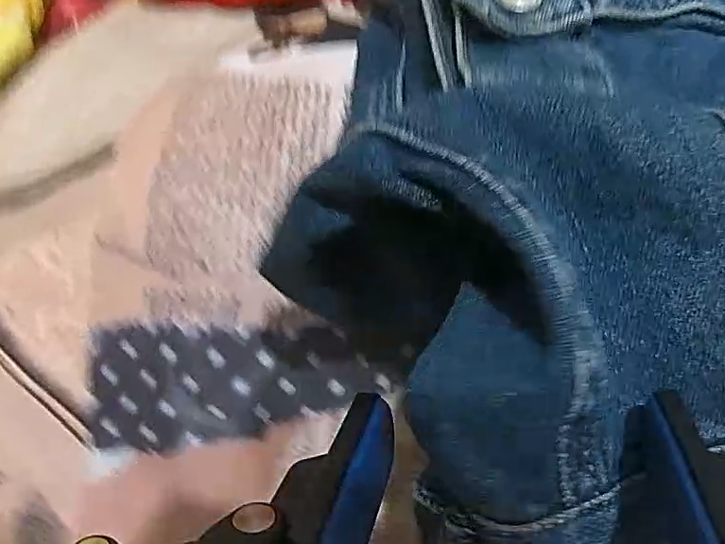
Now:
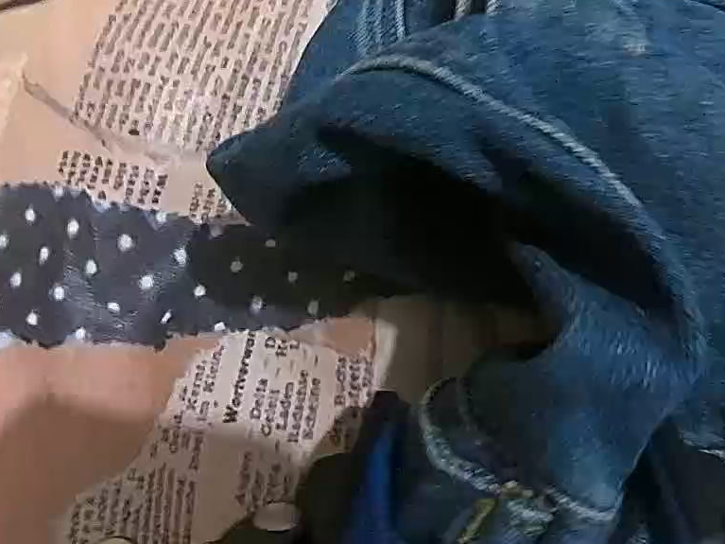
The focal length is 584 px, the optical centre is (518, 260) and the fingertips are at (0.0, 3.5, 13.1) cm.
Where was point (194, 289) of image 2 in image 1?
[281, 385]
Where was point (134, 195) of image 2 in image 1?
[214, 318]
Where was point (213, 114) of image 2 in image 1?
[266, 237]
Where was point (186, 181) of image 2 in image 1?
[256, 298]
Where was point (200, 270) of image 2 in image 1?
[283, 368]
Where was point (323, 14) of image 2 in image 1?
[339, 126]
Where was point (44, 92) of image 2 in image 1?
[116, 244]
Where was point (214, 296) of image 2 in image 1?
[299, 388]
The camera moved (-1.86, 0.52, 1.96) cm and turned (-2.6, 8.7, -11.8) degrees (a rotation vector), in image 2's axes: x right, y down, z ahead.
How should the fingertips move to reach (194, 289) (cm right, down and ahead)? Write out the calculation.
In image 1: (281, 385)
Lens distortion: too large to triangulate
Depth by eye ≈ 13.0 cm
Right of the camera ≈ -8.1 cm
Down from the camera ≈ 0.7 cm
Offset = (right, down, depth) − fingertips = (-8.1, 0.7, 13.0) − (0.0, 3.5, 13.1) = (-8.1, -2.8, -0.1) cm
Between the fingers? no
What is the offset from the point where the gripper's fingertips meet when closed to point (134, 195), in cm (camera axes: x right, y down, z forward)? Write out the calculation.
In image 1: (214, 318)
Lens distortion: too large to triangulate
Depth by eye ≈ 12.6 cm
Right of the camera ≈ -9.9 cm
Down from the camera ≈ -1.7 cm
Offset = (right, down, depth) − fingertips = (-9.9, -1.7, 12.6) − (0.0, 3.5, 13.1) = (-9.9, -5.2, -0.5) cm
Between the fingers? no
